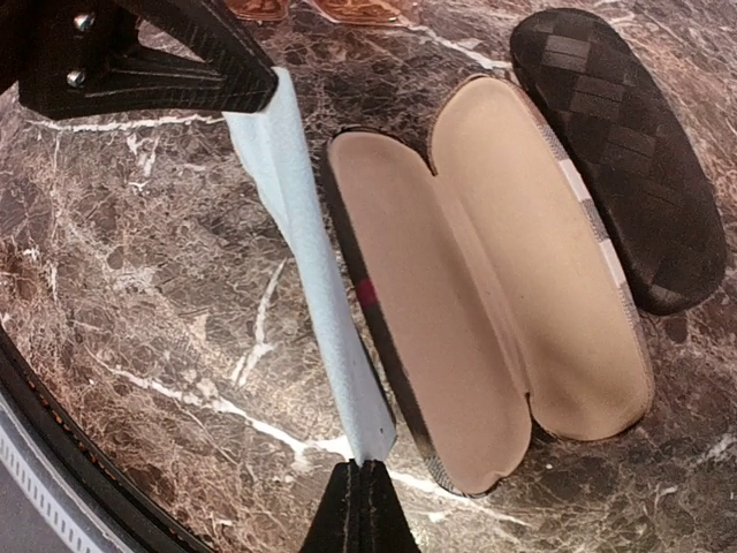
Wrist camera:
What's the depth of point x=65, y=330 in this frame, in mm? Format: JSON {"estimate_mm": 236}
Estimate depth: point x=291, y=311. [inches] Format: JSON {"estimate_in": 7.8}
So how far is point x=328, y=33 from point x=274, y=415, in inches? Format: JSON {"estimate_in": 8.8}
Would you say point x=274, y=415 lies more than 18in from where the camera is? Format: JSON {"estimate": false}
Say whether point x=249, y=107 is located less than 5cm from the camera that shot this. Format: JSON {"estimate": false}
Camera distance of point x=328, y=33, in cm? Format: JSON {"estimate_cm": 21.2}
